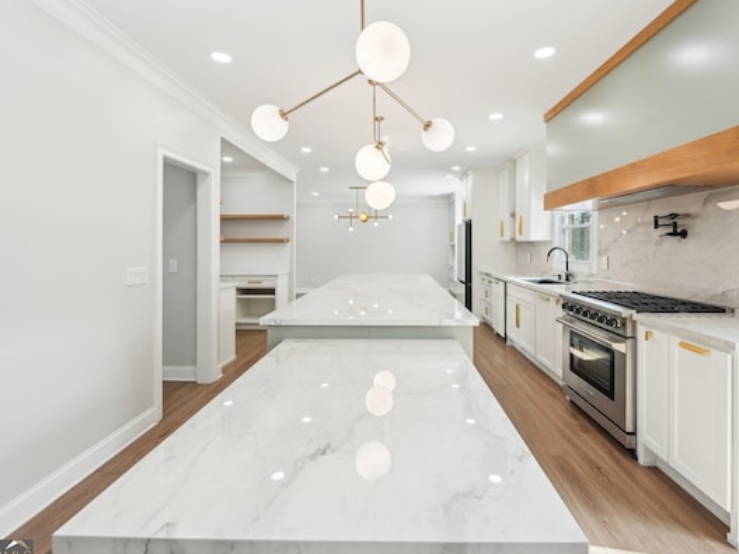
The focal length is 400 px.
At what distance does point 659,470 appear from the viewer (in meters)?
2.24

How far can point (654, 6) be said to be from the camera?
6.63ft

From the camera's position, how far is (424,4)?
2.08 m

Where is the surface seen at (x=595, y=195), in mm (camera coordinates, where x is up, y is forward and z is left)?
(582, 2767, -1617)

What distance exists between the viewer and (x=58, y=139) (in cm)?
217

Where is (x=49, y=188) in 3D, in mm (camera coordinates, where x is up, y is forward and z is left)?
(448, 2122, 1607)

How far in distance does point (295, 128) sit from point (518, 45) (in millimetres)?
2496

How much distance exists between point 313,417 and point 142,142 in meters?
2.62

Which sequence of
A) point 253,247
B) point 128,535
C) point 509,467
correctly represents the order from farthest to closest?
point 253,247 → point 509,467 → point 128,535

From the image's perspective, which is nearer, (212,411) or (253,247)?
(212,411)

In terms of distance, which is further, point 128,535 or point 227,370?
point 227,370

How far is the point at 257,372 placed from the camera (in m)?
1.39

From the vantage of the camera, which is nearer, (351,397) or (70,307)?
(351,397)

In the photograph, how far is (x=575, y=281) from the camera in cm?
428

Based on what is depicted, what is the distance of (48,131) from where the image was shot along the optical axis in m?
2.11

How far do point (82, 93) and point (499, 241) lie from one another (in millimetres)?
5334

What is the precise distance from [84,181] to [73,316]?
0.75 m

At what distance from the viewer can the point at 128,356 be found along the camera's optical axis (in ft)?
9.09

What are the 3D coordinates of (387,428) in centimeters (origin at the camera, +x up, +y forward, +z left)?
(-36, 96, -5)

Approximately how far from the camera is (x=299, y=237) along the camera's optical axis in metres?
10.0

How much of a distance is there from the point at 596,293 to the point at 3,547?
11.5 feet

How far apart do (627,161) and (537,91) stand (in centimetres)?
109

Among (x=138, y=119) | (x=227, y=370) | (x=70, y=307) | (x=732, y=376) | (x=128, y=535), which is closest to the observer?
(x=128, y=535)
